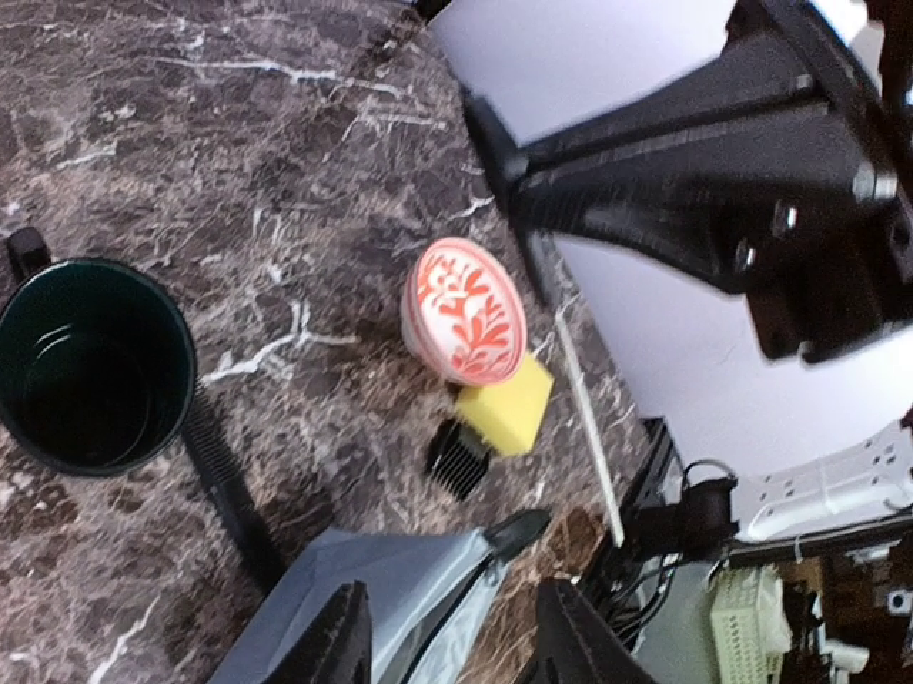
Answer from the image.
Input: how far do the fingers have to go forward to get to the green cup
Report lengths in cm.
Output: The forward offset of the green cup from the gripper's fingertips along the approach axis is 13.4 cm.
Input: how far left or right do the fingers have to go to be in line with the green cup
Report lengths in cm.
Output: The side offset from the fingertips to the green cup works out to 18.9 cm to the left.
